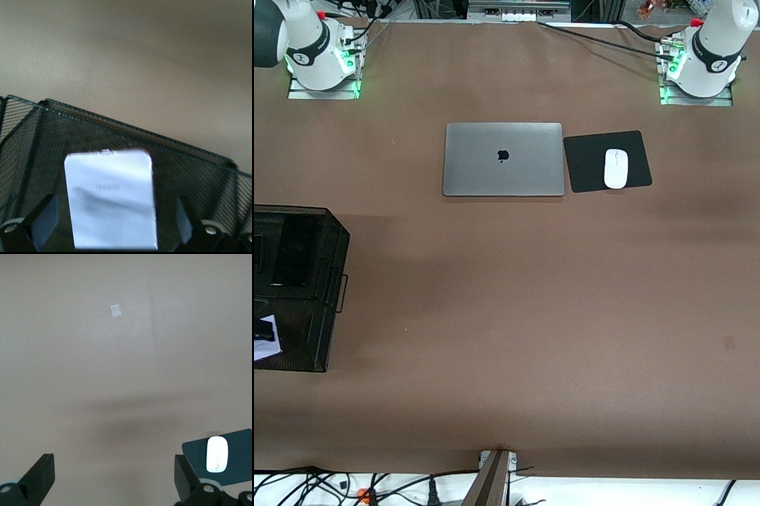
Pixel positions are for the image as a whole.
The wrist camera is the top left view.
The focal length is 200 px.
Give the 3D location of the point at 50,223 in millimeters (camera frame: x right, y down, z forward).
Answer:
(-51, 67, 139)

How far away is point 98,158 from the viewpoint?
167 mm

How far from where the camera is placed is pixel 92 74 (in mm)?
247

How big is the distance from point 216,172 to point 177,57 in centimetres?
14.3

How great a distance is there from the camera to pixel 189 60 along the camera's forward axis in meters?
0.233

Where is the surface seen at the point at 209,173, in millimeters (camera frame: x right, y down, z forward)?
(100, 56, 239)

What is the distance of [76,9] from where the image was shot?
0.242 m

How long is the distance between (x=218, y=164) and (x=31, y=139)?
0.228m

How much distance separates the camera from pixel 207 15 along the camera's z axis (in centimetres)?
22.6

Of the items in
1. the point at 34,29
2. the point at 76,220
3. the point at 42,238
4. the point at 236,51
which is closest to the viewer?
the point at 42,238

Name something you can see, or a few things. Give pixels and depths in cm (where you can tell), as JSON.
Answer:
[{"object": "black mesh tray", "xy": [121, 126]}, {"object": "pale lavender phone", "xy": [110, 205], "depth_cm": 16.9}]

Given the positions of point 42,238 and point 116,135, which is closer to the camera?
point 42,238

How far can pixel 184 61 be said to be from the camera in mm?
234

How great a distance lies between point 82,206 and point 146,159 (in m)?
0.067

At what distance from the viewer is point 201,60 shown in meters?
0.231

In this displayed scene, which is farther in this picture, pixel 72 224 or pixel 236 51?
pixel 236 51

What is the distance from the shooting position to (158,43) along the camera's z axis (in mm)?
235

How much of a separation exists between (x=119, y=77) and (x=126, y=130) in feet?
0.210
